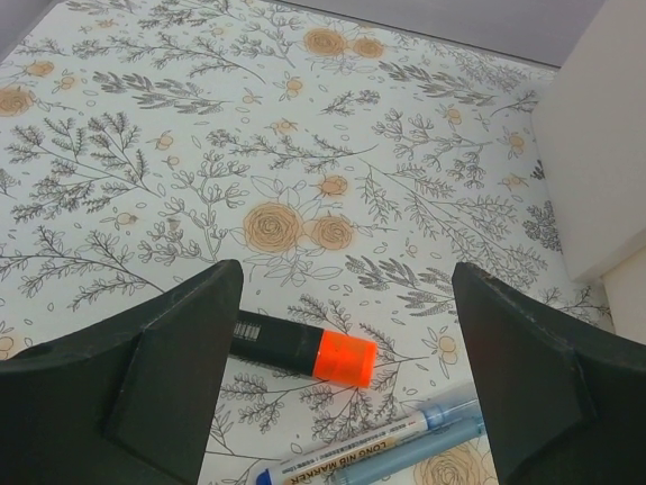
1. Teleop here, how wide is the orange cap so I can set the jaws?
roughly 0.031 m
2. depth of the orange cap
roughly 0.245 m
